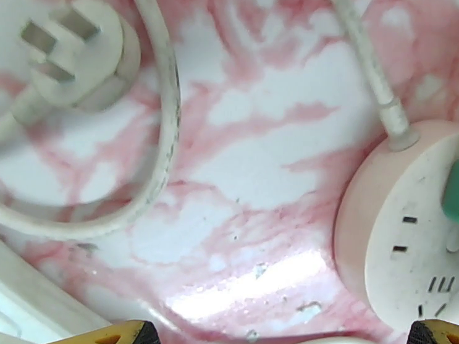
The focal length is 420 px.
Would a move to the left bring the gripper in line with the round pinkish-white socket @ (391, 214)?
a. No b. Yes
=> a. No
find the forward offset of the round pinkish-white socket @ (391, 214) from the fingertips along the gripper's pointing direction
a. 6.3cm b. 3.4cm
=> a. 6.3cm
